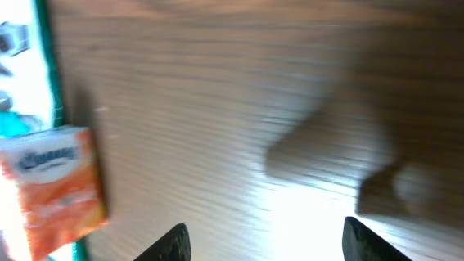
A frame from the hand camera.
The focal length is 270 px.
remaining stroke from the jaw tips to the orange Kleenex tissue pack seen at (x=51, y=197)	2.3 in
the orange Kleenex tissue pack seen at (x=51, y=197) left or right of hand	Left
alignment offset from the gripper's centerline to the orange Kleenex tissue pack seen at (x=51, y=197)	4.9 in left, 0.9 in down
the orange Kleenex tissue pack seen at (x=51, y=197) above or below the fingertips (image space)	Above
